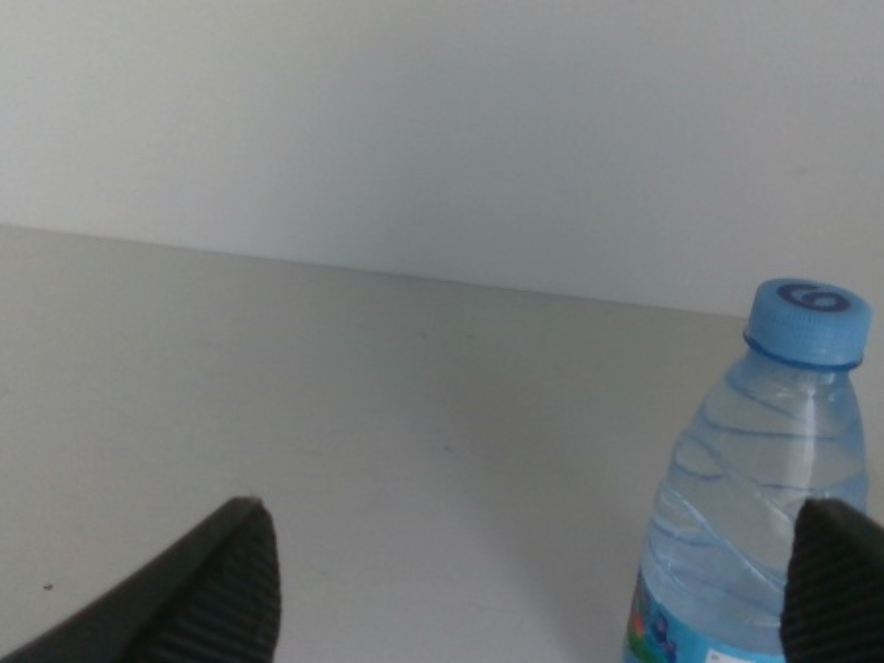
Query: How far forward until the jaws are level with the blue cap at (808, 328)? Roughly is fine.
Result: 0.12 m
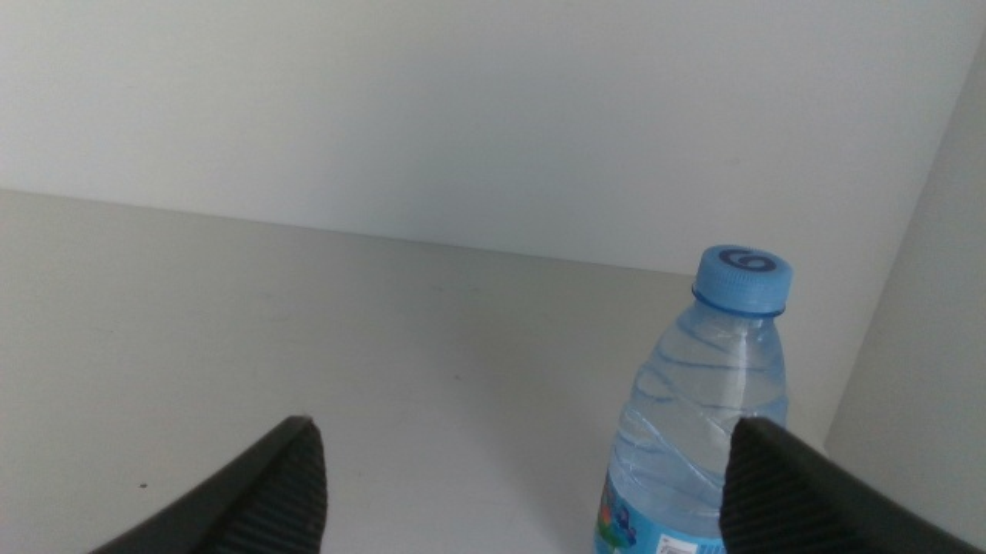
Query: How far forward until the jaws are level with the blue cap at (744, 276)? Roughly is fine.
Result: 0.12 m
